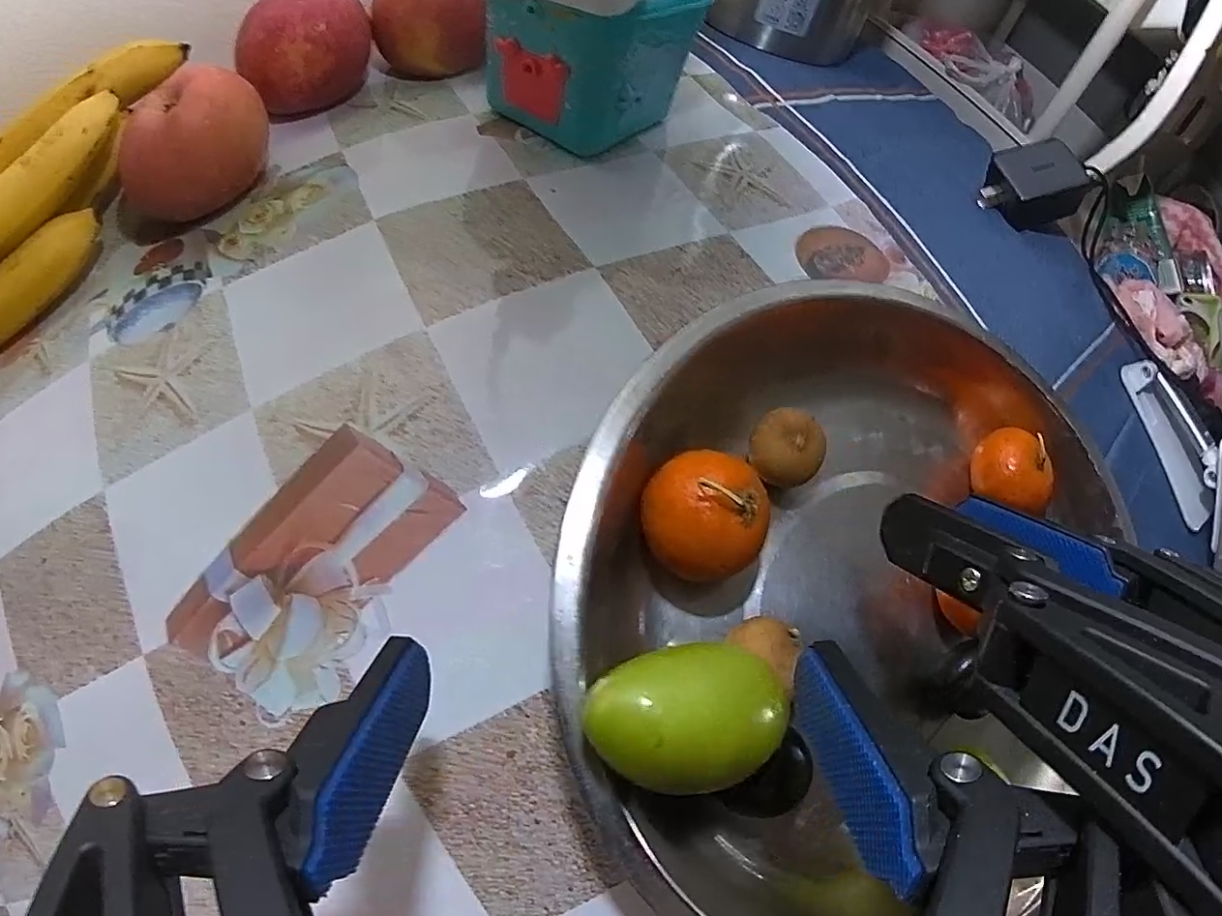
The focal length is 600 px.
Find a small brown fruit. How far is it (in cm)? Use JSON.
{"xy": [787, 447], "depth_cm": 18.0}
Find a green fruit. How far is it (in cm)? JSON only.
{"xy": [690, 718], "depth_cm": 11.3}
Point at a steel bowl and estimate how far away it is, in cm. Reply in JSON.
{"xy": [905, 382], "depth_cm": 20.8}
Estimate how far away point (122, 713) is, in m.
0.132
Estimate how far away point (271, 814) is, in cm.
6.3
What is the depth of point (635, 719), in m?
0.112
